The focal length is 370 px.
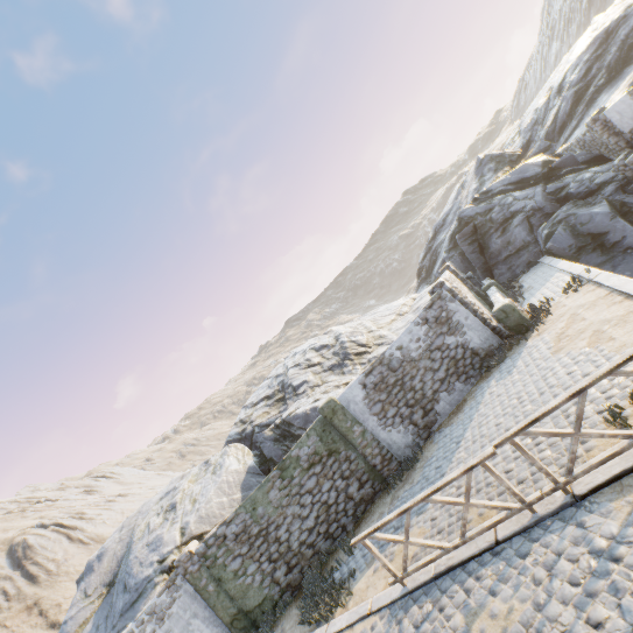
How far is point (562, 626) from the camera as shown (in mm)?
4406

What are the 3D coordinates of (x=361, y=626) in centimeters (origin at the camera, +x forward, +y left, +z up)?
(729, -87, -610)

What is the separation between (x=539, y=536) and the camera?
5.69m

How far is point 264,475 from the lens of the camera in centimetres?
1516

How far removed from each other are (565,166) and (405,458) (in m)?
17.2

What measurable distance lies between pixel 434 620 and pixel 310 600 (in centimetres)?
472

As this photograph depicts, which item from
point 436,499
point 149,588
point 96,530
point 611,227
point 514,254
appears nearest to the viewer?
point 436,499

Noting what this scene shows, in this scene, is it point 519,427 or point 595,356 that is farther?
point 595,356

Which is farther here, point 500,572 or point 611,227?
point 611,227

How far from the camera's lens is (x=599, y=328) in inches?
362

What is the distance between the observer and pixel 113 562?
1541cm

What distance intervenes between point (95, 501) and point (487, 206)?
52.0 m

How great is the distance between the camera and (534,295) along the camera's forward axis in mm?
15468

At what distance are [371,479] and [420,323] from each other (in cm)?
546

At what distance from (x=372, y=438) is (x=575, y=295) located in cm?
773

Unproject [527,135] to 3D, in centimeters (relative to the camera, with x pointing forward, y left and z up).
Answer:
(2876, -1555, 1336)

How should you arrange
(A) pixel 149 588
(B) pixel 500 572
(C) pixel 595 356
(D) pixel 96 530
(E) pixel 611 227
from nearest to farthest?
(B) pixel 500 572
(C) pixel 595 356
(A) pixel 149 588
(E) pixel 611 227
(D) pixel 96 530

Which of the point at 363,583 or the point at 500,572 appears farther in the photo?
the point at 363,583

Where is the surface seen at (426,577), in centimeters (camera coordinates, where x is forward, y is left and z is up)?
(685, -198, -478)

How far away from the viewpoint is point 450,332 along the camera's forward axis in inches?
522

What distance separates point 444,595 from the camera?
20.5ft

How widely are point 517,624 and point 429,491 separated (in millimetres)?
2018

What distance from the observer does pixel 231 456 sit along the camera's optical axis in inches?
636
